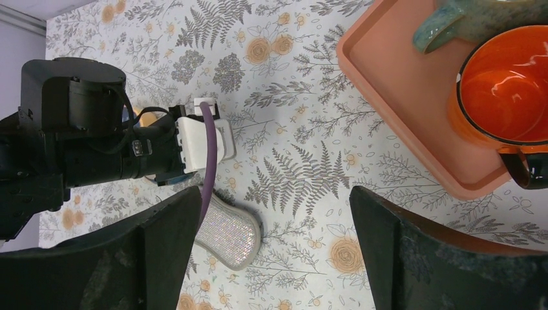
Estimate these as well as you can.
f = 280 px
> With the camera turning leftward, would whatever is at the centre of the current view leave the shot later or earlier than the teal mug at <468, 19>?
later
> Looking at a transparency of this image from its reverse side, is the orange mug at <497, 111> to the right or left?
left
